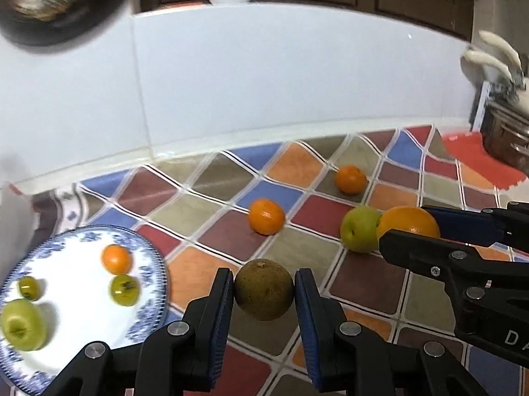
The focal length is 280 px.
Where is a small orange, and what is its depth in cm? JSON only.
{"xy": [265, 213], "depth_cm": 29.7}
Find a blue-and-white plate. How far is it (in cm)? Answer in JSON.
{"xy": [80, 312], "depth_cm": 21.6}
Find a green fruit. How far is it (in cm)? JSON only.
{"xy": [123, 287], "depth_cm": 22.0}
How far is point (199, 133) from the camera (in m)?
0.389
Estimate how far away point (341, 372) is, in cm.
6.8
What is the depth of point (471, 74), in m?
0.483
